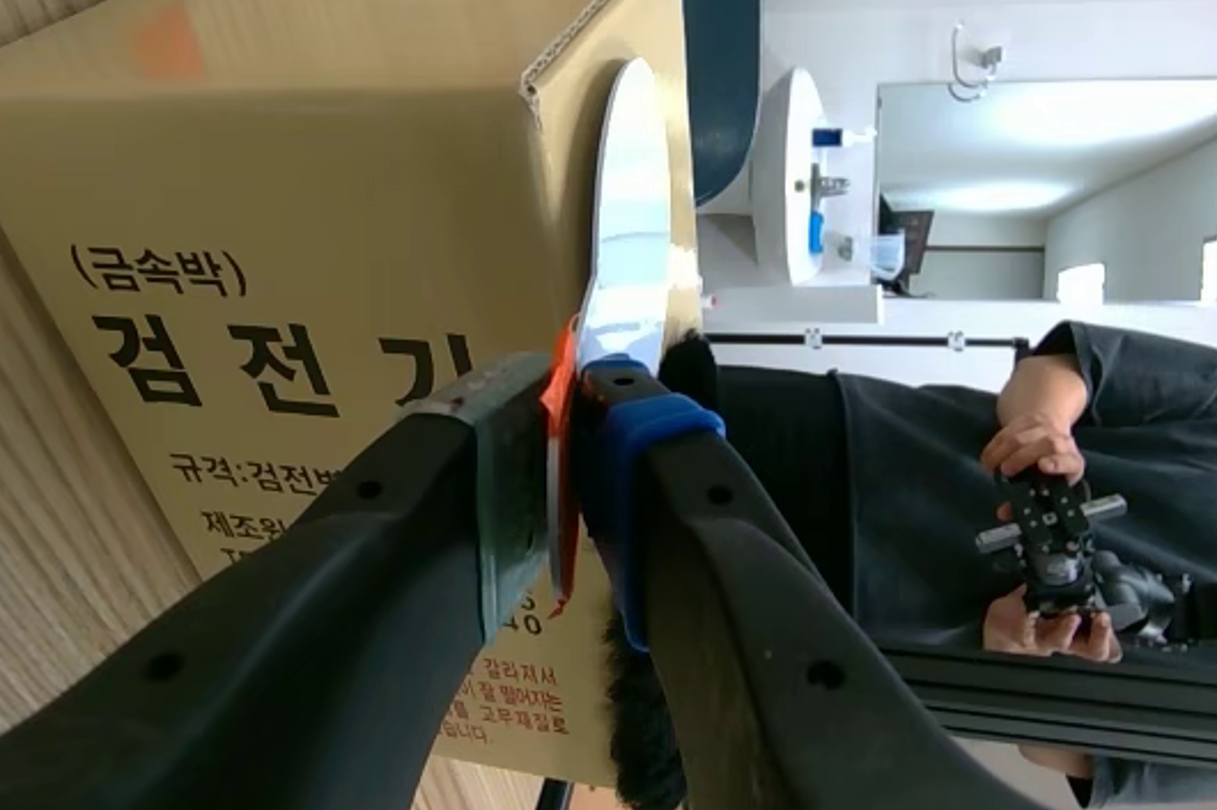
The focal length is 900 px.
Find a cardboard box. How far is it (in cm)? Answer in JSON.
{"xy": [253, 118], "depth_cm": 12.2}
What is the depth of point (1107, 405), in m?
1.013
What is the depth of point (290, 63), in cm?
12.7
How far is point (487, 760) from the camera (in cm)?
21.9
